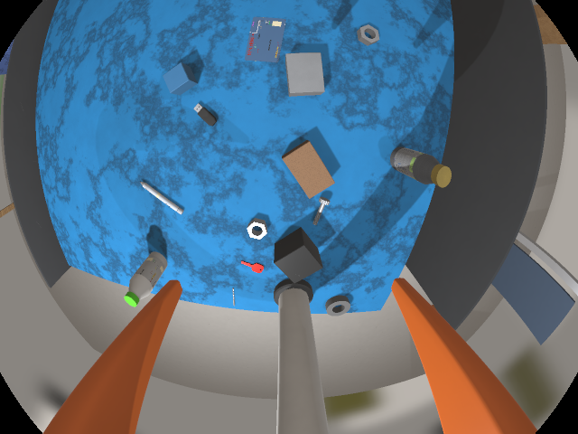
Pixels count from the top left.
What is the projected distance from the fingertips to the point at (x=195, y=180) along the approach direction (millimeters)? No need to be exact. Format: JSON
Answer:
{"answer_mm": 262}
If you want to line up with the box near (x=308, y=169), is it a left or a right move? Format: JSON
Answer:
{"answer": "right"}
my fingertips and the bolt: how far apart (millimeters)? No need to be exact. Format: JSON
Answer:
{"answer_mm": 269}
